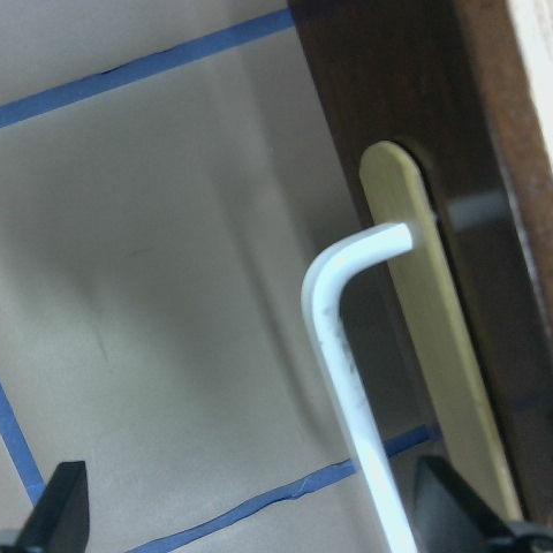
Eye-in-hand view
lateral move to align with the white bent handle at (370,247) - Right 3.1 centimetres.
